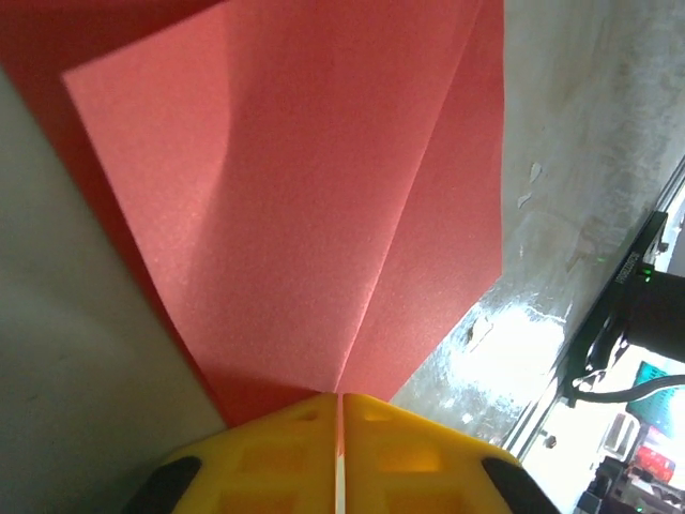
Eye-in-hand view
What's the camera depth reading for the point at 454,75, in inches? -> 3.6 inches
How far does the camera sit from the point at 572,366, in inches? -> 11.2 inches
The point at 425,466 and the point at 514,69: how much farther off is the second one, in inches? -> 1.5 inches
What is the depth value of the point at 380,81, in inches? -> 3.0 inches
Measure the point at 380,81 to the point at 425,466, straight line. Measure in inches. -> 2.7 inches
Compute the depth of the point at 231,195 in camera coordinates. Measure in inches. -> 2.4 inches
